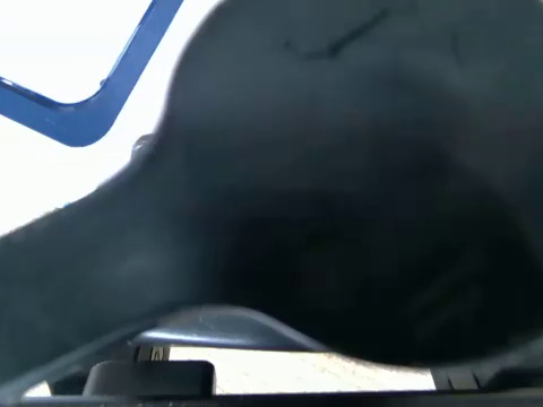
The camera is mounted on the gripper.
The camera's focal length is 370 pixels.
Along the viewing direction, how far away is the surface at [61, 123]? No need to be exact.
5 inches
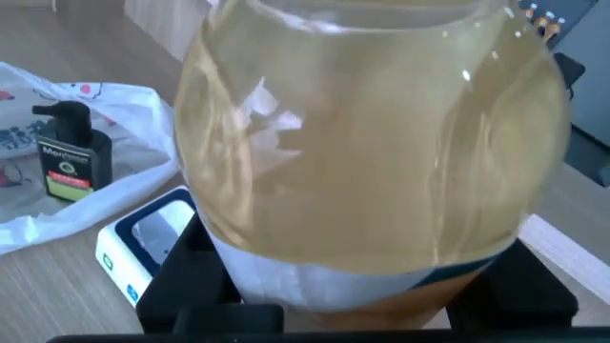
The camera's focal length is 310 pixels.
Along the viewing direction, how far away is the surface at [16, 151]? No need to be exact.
15 inches
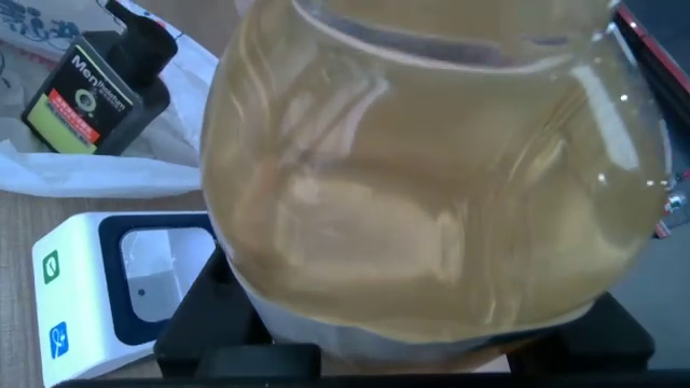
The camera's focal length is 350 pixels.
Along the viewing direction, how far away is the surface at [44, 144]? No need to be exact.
11 inches
